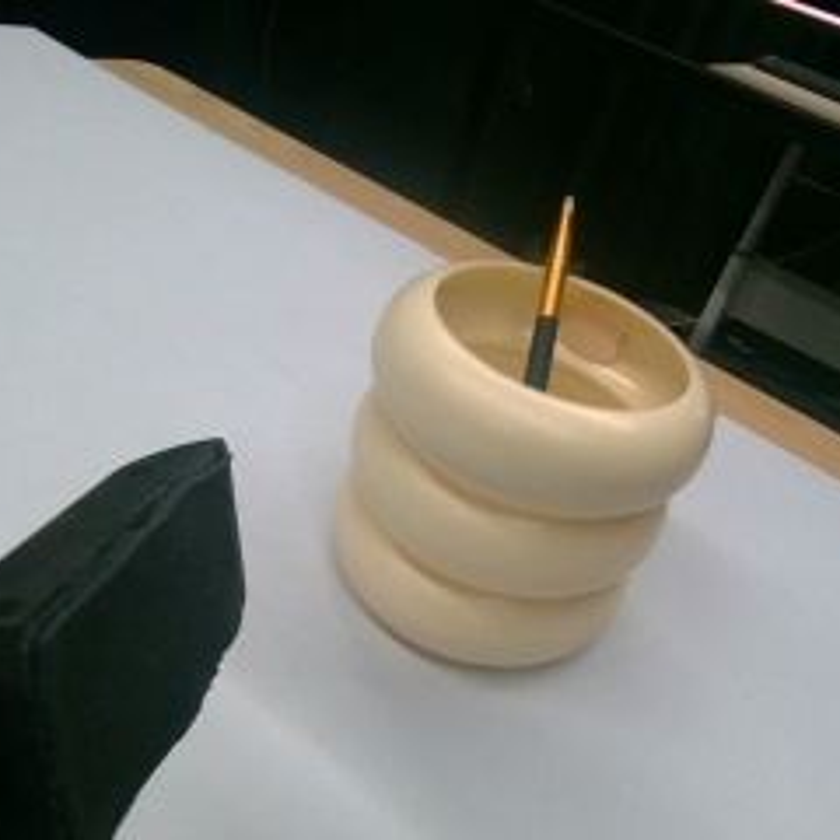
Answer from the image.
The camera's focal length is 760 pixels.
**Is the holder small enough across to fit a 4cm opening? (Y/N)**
N

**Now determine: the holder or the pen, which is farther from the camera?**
the pen

